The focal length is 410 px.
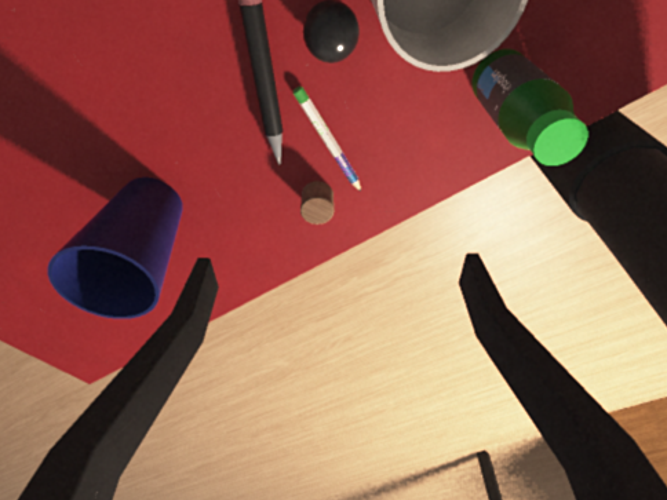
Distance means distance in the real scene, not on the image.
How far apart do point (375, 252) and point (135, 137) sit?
96.5 cm

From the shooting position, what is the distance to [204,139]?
360 millimetres

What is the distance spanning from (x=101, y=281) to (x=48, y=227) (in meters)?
0.126

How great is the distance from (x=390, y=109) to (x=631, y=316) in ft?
5.172

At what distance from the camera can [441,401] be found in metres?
1.867

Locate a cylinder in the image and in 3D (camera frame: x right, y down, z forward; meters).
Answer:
[317, 203], at (-0.014, -0.043, 0.371)

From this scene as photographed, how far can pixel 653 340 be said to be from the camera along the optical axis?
5.176 feet

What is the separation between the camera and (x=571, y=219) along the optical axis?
118.8 centimetres

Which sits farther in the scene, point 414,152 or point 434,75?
point 414,152

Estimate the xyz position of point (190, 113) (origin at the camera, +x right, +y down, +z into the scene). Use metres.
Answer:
(-0.120, -0.115, 0.345)

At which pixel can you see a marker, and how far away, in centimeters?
(261, 61), 30.2 centimeters

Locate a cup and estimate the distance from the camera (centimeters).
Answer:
(126, 234), 31.3 centimeters

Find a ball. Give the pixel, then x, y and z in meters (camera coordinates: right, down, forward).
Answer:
[331, 30], at (-0.001, -0.144, 0.268)

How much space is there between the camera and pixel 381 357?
1.636 m

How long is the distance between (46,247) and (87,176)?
116mm

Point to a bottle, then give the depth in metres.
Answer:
(528, 106), 0.251 metres

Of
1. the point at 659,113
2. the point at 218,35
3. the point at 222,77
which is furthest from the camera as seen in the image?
the point at 659,113

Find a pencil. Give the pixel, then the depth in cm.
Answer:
[325,135], 34.9 cm

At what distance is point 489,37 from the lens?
24.2 centimetres

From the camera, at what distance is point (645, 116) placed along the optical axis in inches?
38.65

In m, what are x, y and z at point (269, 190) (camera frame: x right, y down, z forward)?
(-0.062, -0.057, 0.396)

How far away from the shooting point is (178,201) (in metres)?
0.393
